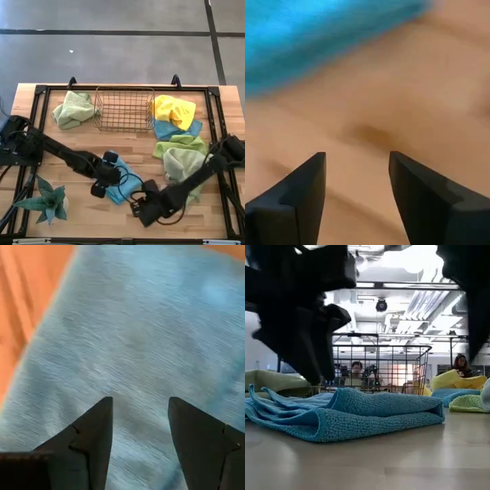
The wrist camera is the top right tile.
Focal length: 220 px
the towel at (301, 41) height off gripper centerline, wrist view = up: 55 mm
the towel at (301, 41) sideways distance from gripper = left: 37 mm
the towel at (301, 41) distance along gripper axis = 71 mm
